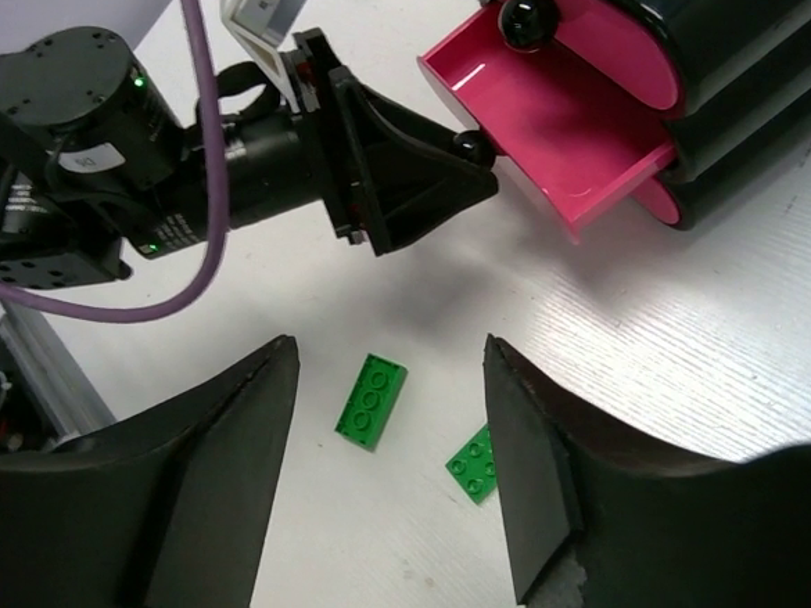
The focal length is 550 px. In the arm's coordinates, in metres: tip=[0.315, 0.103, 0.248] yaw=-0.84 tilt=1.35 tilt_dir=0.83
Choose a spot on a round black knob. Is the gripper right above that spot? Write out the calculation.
Round black knob: at (473, 146)
Spot straight below the gripper: (553, 462)
Error right in the picture ≈ -0.010 m
Error up in the picture ≈ 0.170 m
Picture right, in the arm's axes = (cos(yaw), sin(yaw)) = (cos(-0.84), sin(-0.84)) = (0.667, -0.745)
Picture up, in the arm's axes = (-sin(yaw), cos(yaw)) = (0.745, 0.667)
Move = error right × picture right + error up × picture up = -0.010 × (0.667, -0.745) + 0.170 × (0.745, 0.667) = (0.120, 0.121) m
New position = tip + move = (0.315, 0.103) + (0.120, 0.121) = (0.435, 0.224) m
Length of the move = √(0.120² + 0.121²) = 0.170 m
Lined up (within 0.02 m)? 0.170 ≥ 0.02, so no
